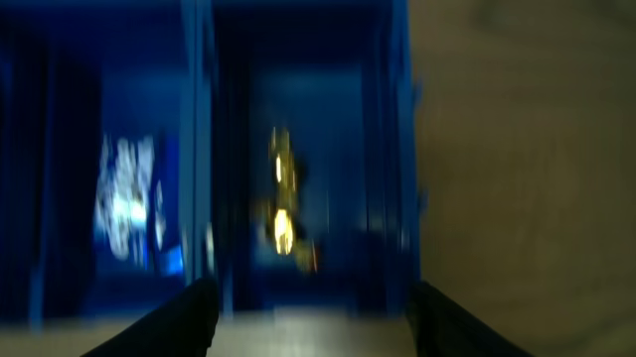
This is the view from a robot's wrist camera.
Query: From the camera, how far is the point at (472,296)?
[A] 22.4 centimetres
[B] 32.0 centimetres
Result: A
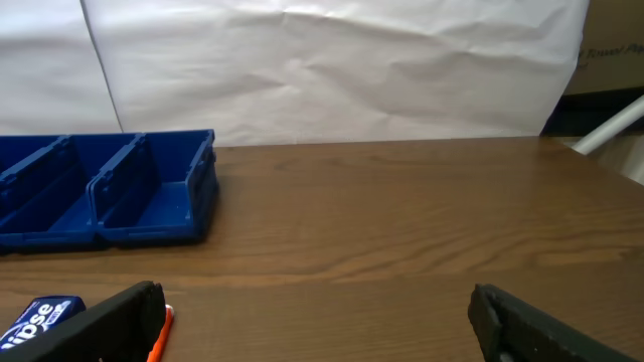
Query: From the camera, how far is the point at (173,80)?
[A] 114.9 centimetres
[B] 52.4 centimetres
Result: B
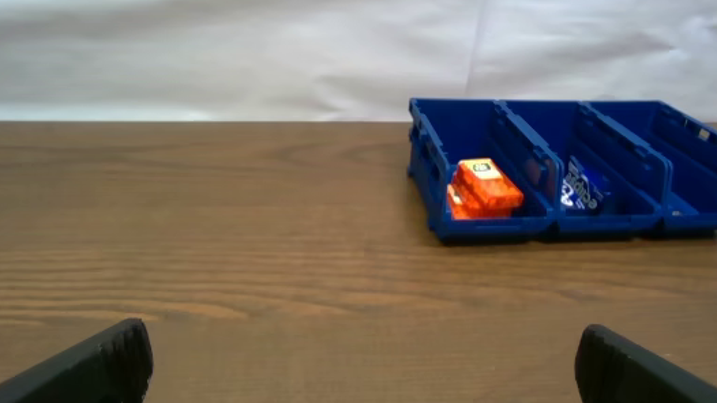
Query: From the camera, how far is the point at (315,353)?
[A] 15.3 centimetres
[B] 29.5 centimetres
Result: B
